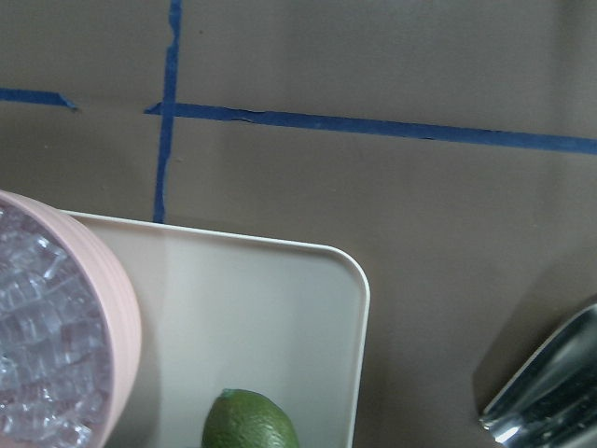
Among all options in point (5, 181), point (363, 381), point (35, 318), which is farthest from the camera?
point (5, 181)

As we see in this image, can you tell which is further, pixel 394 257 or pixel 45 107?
pixel 45 107

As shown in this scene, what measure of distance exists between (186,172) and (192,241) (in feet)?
0.174

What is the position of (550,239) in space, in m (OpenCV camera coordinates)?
(0.173, 0.012, 0.296)

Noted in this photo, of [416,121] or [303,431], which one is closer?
[416,121]

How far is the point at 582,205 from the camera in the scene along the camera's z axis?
29.2 centimetres

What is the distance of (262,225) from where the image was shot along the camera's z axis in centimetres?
32.4

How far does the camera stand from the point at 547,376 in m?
0.277

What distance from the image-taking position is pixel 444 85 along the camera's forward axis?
0.299 metres

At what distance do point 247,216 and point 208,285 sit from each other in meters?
0.061

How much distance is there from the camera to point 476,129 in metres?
0.298

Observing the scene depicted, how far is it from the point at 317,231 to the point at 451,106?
0.421 feet

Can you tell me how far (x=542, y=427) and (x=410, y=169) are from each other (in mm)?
195

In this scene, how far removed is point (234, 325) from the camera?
0.329 metres

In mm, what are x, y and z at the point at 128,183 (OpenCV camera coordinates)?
(-134, -31, 336)

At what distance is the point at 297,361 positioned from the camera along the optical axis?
0.324 meters

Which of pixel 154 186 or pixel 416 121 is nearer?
pixel 416 121

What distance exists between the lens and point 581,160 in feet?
0.952

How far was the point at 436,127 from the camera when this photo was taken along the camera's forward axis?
0.301 m

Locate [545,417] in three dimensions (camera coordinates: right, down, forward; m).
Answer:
(0.163, 0.130, 0.286)

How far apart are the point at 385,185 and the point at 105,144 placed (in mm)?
217

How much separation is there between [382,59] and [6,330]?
0.315 meters

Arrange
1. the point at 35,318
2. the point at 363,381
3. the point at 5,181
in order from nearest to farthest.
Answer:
the point at 35,318
the point at 363,381
the point at 5,181
